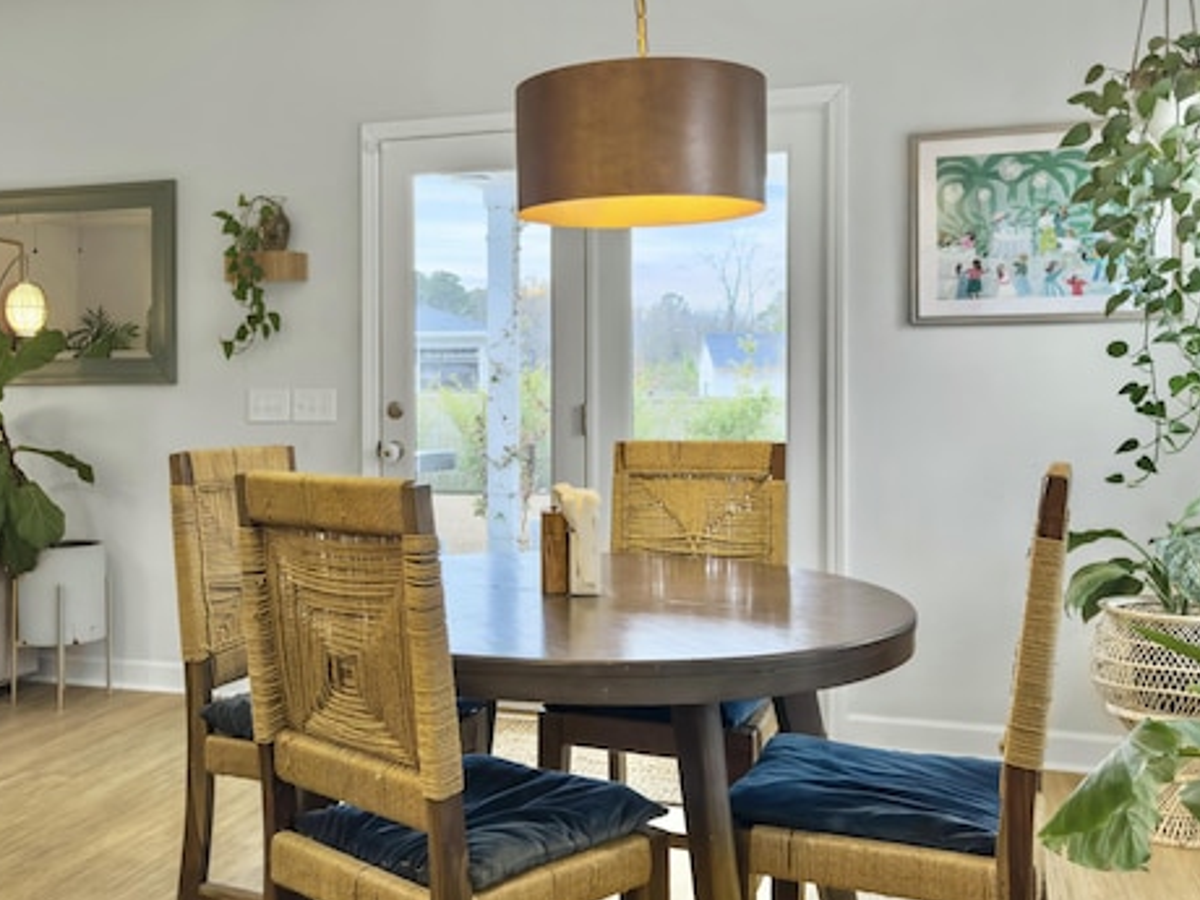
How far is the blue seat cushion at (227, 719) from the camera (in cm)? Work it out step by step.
Edges: (202, 716), (251, 716)
Physical size ≈ 9.8 cm
Apparent size = 251 − 202 = 49 px
Focal length ≈ 1300 px
Depth = focal length × physical size / apparent size = 1300 × 9.8 / 49 = 260.0 cm
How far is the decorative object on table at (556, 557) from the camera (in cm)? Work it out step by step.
Edges: (554, 508), (554, 596)
Physical size ≈ 16.6 cm
Apparent size = 596 − 508 = 88 px
Depth = focal length × physical size / apparent size = 1300 × 16.6 / 88 = 245.2 cm
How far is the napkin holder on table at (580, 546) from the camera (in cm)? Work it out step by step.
Edges: (573, 485), (592, 596)
Physical size ≈ 20.9 cm
Apparent size = √((592 − 573)² + (596 − 485)²) = 113 px
Depth = focal length × physical size / apparent size = 1300 × 20.9 / 113 = 240.4 cm
